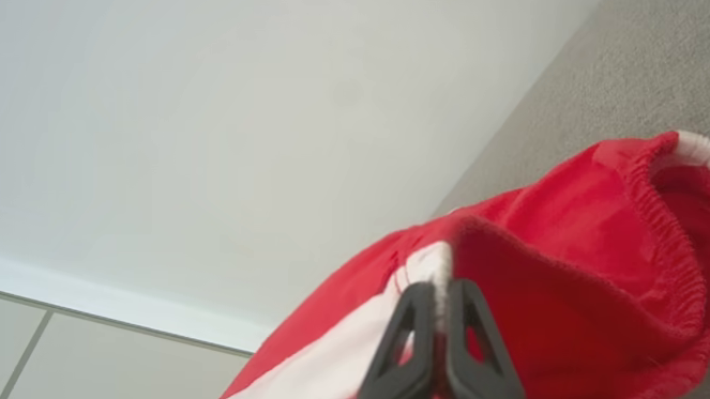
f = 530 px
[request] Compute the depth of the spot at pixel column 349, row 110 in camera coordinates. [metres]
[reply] about 0.706 m
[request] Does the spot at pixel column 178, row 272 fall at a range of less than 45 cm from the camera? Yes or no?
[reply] no
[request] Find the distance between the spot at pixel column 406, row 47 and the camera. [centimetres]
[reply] about 61.8 cm
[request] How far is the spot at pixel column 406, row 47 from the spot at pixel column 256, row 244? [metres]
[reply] about 0.493 m
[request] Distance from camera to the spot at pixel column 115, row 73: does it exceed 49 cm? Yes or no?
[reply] yes
